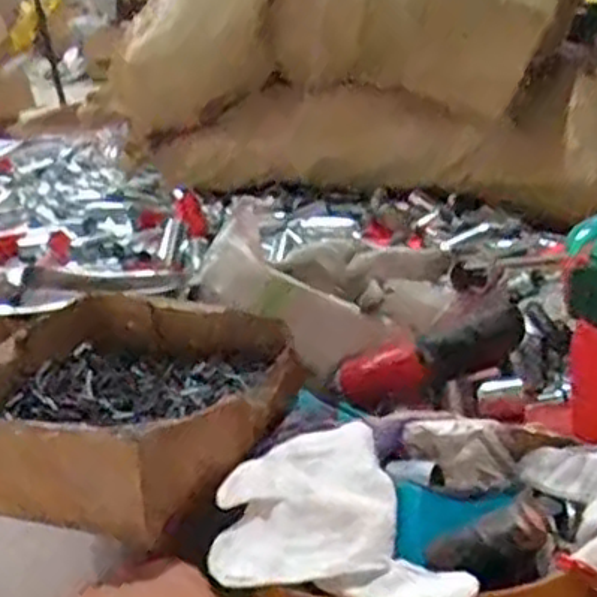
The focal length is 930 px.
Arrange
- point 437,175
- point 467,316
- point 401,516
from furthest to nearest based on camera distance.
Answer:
point 437,175 > point 467,316 > point 401,516

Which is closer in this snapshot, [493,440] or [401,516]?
[401,516]

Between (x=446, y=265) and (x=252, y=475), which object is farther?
(x=446, y=265)

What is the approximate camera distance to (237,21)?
1170 millimetres

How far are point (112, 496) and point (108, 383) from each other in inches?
5.70

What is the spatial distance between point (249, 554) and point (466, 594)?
4.05 inches

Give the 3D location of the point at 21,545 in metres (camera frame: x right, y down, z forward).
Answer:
(-0.163, 0.146, 0.539)

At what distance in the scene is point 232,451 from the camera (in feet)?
1.534

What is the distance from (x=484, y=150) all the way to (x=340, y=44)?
0.212 m

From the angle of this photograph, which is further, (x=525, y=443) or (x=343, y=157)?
(x=343, y=157)

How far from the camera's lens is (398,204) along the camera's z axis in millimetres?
1148

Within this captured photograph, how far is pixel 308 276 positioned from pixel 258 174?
2.056 feet

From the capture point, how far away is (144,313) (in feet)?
1.959

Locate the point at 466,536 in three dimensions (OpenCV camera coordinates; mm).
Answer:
(74, 105, 405)

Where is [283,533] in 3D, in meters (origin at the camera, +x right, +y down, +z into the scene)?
(-0.007, 0.110, 0.430)

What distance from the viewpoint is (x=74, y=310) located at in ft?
1.998

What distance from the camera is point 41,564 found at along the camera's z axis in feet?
1.776

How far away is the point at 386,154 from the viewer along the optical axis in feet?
3.957

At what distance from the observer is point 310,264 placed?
27.23 inches

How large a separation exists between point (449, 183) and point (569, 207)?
149mm

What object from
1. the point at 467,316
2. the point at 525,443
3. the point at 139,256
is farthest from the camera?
the point at 139,256

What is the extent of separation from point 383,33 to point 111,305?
23.68 inches

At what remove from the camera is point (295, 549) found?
419 millimetres
